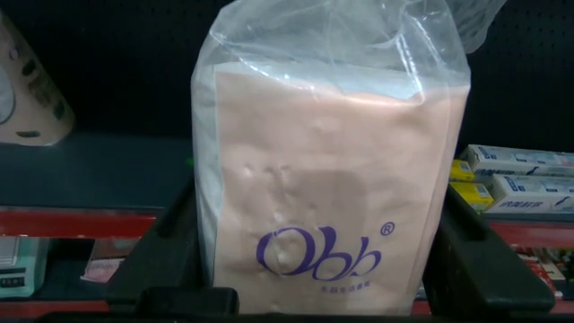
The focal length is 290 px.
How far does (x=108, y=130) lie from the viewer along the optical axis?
470mm

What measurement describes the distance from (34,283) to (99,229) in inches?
16.93

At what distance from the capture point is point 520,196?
0.41m

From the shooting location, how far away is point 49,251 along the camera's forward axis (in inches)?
28.00

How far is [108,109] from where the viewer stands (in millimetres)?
454

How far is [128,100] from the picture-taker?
447mm

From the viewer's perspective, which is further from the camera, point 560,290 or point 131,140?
point 560,290

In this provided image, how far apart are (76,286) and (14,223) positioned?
38.6 cm

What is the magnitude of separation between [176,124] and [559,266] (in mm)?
1079

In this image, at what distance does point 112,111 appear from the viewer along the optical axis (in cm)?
45.6

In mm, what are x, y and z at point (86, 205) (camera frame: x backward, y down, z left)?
(-392, 60, 266)

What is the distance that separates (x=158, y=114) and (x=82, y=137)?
121 millimetres

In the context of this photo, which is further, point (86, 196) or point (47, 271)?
point (47, 271)

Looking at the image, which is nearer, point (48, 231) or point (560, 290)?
point (48, 231)

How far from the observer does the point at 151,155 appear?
452mm

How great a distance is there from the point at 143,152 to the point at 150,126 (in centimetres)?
4.6

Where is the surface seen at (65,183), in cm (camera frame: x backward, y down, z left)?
(-40.6, 3.2, 30.5)

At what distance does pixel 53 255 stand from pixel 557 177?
1041 millimetres

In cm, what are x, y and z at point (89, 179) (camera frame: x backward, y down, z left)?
(-41.5, 2.8, 27.7)

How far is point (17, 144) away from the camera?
42.6 cm

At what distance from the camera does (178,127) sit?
1.560 ft
